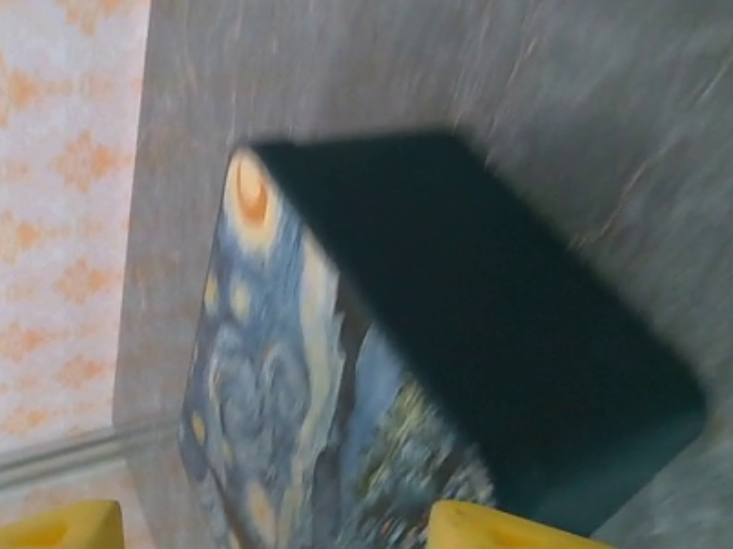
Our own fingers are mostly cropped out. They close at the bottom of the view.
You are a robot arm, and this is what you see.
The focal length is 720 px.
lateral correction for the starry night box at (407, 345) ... Right.
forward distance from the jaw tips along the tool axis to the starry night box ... 6.5 cm.
